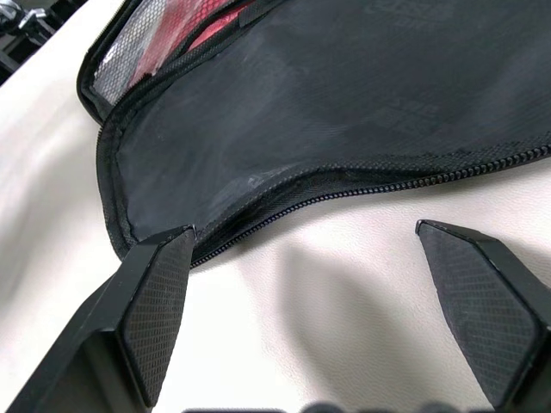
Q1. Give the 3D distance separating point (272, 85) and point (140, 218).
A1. Straight-line distance, point (272, 85) to point (140, 218): 95 mm.

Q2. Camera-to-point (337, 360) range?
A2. In camera coordinates, point (337, 360) has a depth of 110 mm.

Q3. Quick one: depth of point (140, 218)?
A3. In this image, the depth of point (140, 218) is roughly 176 mm.

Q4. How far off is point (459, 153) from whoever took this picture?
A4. From where the picture was taken, point (459, 153) is about 109 mm away.

